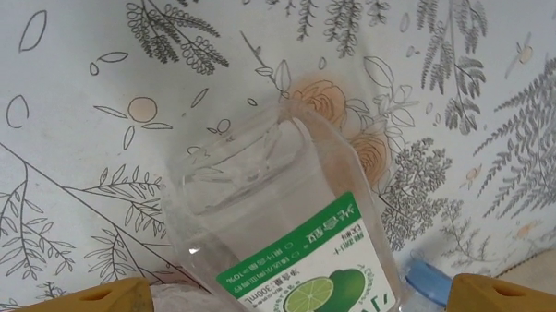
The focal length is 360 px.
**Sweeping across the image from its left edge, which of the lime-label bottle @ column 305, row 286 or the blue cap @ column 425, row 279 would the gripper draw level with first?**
The lime-label bottle

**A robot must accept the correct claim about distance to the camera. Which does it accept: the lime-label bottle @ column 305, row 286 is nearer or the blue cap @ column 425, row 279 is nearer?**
The lime-label bottle is nearer

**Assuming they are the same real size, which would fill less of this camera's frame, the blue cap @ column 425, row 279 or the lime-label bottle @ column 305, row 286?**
The blue cap

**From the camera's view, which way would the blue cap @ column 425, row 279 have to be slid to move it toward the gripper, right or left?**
Left

